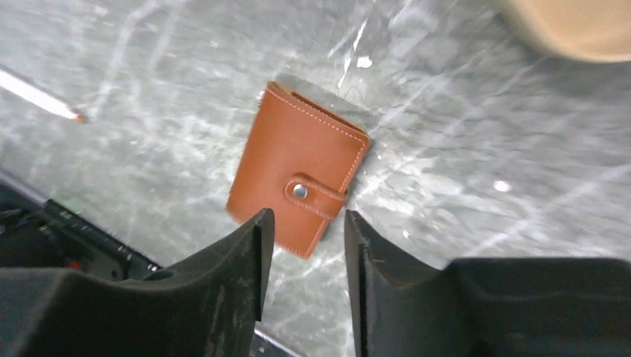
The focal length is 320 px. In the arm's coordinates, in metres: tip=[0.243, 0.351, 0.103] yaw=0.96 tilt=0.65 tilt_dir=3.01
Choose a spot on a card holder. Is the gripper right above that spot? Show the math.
Card holder: pixel (305, 150)
Where the gripper would land: (346, 178)
Gap right in the image ≈ -0.027 m
Gap up in the image ≈ 0.016 m
Image right, in the arm's axes = (cos(yaw), sin(yaw)) = (cos(0.96), sin(0.96)) = (0.574, 0.819)
Image up, in the arm's axes = (-sin(yaw), cos(yaw)) = (-0.819, 0.574)
Move = gap right × image right + gap up × image up = -0.027 × (0.574, 0.819) + 0.016 × (-0.819, 0.574) = (-0.029, -0.013) m
Goal = tip + move = (0.243, 0.351) + (-0.029, -0.013) = (0.214, 0.338) m
Length of the move = √((-0.029)² + (-0.013)²) = 0.032 m
Lined up (within 0.02 m)? 0.032 ≥ 0.02, so no
